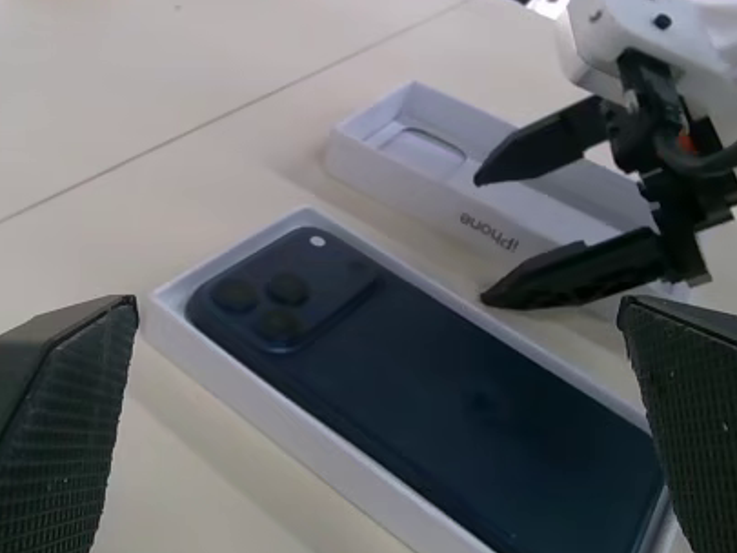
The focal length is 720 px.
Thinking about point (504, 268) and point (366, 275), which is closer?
point (366, 275)

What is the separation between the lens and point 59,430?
73 mm

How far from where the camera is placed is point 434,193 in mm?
337

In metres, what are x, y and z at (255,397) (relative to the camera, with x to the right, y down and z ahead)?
(-0.035, 0.038, 0.223)

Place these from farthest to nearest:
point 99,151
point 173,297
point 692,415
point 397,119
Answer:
point 397,119 → point 99,151 → point 173,297 → point 692,415

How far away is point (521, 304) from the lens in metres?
0.308

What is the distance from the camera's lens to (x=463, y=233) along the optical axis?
33.9 centimetres

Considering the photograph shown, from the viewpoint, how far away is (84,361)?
8.1cm

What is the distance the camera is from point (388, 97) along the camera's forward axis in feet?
1.293

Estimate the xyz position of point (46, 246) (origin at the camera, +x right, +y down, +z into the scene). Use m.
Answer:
(-0.120, -0.011, 0.258)

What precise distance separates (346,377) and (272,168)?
0.144 m

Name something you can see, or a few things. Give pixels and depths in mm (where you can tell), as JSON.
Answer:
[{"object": "lid", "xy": [461, 190]}, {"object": "white box", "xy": [281, 406], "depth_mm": 219}]

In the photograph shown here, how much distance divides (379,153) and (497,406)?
0.143 m

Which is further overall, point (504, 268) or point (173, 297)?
point (504, 268)

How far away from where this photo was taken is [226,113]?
0.371m

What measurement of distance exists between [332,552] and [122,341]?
0.129 meters

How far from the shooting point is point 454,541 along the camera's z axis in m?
0.204

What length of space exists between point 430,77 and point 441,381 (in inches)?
11.35
